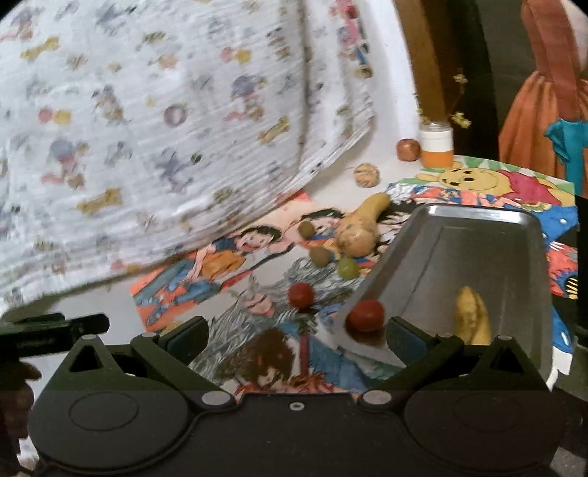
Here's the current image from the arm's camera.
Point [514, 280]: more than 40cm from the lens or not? Nope
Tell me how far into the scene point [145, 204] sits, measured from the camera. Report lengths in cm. The camera is 36.2cm from point [145, 204].
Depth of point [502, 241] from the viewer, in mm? 287mm from the camera.
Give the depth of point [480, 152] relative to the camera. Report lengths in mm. It's about 705mm away.
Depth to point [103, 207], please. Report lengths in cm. It's 32.4cm away.
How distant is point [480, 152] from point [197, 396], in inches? Around 38.1in, point to point.
